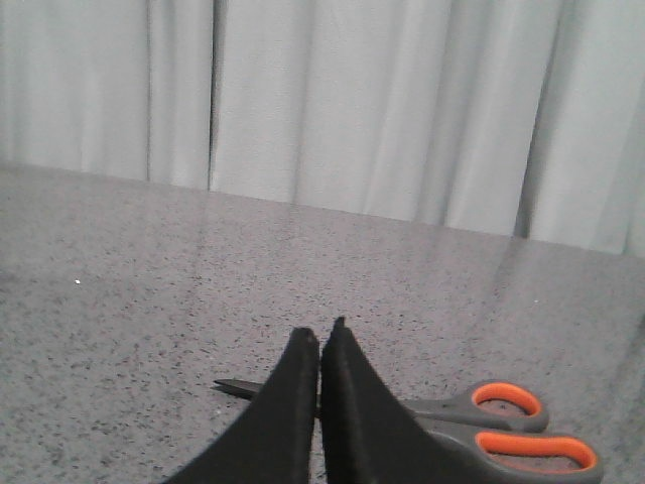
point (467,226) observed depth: 63.5 cm
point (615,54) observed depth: 57.8 cm
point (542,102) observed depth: 62.3 cm
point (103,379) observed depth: 25.5 cm
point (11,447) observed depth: 20.5 cm
